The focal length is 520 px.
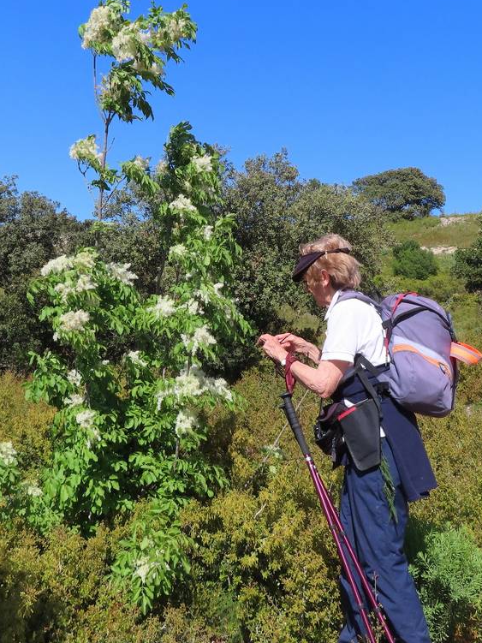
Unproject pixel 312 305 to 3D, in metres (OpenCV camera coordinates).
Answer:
(1.57, -0.36, 11.66)

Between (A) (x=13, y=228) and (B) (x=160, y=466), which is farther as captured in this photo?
(A) (x=13, y=228)

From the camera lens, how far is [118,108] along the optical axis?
3760 mm

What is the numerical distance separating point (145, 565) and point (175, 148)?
9.48 feet

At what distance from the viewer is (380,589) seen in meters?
2.51

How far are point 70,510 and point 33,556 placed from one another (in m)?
0.78

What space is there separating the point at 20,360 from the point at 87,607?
27.9 feet

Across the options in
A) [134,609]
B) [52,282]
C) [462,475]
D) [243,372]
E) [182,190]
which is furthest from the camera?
[243,372]

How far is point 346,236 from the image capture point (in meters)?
12.2

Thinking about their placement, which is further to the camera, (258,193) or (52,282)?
(258,193)

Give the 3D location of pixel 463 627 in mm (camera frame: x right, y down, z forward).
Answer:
(1299, 1787, 3075)

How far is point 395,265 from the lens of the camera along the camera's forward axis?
19.8 metres

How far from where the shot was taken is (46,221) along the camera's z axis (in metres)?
11.3

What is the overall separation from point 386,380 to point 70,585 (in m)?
1.97

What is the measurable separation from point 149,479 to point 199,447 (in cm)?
108

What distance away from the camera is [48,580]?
8.81ft

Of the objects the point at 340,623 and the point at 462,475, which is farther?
the point at 462,475

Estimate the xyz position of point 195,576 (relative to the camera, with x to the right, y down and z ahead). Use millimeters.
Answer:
(-282, 1577, 3180)

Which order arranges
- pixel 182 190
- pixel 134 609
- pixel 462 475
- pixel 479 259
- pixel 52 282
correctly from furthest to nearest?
pixel 479 259, pixel 462 475, pixel 182 190, pixel 52 282, pixel 134 609

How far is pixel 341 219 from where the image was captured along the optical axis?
11852 mm

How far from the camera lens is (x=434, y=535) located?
3186mm

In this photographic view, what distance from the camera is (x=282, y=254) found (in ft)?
36.2

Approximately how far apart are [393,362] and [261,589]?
5.49ft
